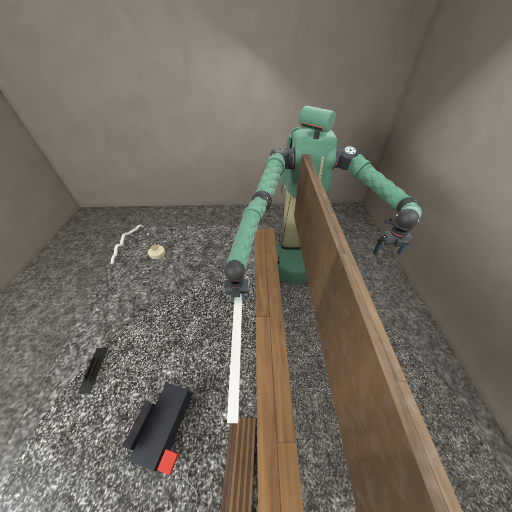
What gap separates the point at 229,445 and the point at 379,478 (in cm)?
55.1

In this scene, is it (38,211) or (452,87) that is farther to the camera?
(38,211)

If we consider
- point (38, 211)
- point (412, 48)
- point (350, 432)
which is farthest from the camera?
point (38, 211)

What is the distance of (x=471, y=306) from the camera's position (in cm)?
174.6

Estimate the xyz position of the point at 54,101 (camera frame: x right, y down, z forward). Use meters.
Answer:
(-2.246, -1.722, 2.497)

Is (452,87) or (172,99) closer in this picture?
(452,87)

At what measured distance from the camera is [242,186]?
327.1cm

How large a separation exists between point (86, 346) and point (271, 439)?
3.476 ft

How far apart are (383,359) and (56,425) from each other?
4.427 feet

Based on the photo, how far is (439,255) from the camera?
204.3 cm

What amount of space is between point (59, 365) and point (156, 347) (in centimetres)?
48.0

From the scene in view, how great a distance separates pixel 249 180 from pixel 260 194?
2140 mm

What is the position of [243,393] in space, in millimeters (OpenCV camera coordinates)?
(-59, 646, 1052)

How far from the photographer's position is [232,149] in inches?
113.87

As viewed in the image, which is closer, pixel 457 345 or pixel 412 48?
pixel 457 345

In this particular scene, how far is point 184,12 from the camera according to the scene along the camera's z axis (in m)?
2.024

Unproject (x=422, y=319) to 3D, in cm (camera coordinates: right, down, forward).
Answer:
(157.5, 60.1, 211.9)

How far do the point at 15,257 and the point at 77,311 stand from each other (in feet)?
3.736

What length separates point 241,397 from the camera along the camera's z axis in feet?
3.416

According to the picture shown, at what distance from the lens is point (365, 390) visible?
662 millimetres

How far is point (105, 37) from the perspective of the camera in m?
2.134

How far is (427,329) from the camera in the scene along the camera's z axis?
2050 millimetres

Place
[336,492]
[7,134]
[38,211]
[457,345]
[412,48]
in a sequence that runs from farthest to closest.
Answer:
[38,211]
[7,134]
[412,48]
[457,345]
[336,492]
